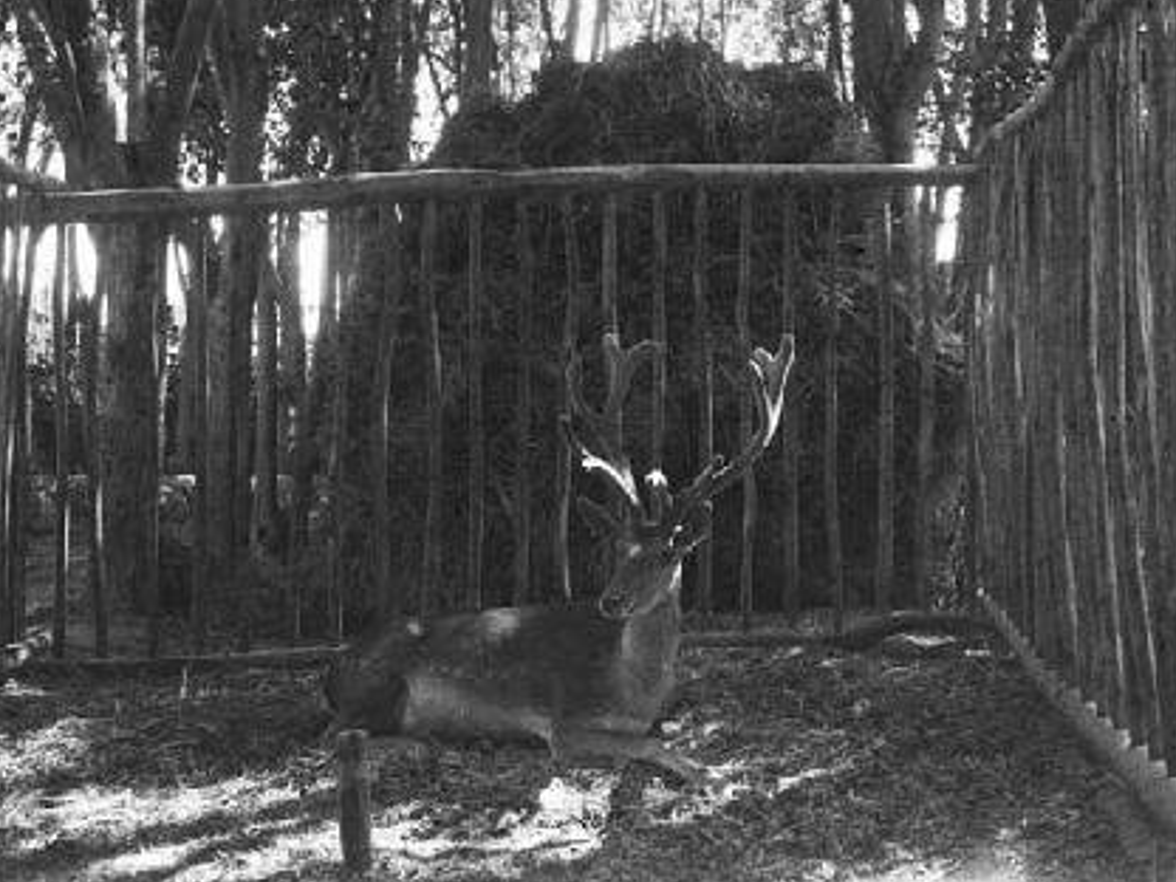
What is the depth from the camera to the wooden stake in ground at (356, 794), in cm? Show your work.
Edges: (351, 731), (356, 876)
Real size across the view ≈ 32.3 cm
Apparent size = √((356 − 351)² + (876 − 731)²) = 145 px
Focal length ≈ 1820 px
Depth = focal length × real size ÷ apparent size = 1820 × 32.3 ÷ 145 = 405.4 cm
